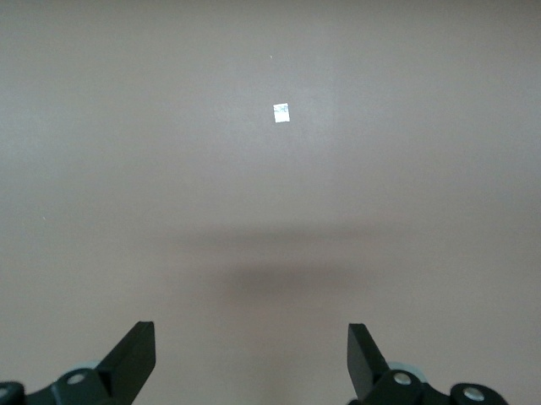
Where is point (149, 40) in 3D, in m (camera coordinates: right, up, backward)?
(-0.209, 0.280, -0.549)

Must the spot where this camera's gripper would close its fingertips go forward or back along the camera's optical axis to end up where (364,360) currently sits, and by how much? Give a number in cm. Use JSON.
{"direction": "back", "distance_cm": 4.4}

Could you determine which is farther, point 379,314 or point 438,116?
point 379,314

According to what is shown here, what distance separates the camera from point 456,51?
0.530 m

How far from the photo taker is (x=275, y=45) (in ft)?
1.776

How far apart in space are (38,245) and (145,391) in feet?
1.143

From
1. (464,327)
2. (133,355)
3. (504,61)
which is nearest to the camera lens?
(133,355)

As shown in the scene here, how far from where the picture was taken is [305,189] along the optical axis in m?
0.573

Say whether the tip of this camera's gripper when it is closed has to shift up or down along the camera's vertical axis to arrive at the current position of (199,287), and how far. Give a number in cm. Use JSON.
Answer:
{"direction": "down", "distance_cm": 8.8}

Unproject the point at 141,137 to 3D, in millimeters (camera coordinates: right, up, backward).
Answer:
(-231, 121, -573)

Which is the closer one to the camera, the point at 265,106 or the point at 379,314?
the point at 265,106

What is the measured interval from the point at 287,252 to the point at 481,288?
35.4 centimetres

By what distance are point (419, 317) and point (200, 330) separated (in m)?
0.407

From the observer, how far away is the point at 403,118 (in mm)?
549

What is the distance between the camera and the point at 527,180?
55.4cm

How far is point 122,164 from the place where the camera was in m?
0.581

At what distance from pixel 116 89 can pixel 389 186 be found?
19.76 inches

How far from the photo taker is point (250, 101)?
1.824 feet

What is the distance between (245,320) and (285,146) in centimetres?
32.8

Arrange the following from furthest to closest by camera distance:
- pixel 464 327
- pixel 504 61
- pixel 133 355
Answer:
1. pixel 464 327
2. pixel 504 61
3. pixel 133 355

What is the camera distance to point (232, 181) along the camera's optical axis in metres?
0.577

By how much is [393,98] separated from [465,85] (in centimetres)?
11.9

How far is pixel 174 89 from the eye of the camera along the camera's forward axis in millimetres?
559

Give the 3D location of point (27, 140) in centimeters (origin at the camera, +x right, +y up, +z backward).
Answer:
(-44.1, 11.8, -58.2)

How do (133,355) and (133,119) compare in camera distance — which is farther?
(133,119)

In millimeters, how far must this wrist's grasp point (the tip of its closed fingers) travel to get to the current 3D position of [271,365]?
519

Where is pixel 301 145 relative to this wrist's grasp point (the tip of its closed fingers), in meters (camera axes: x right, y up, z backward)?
(0.059, 0.166, -0.398)
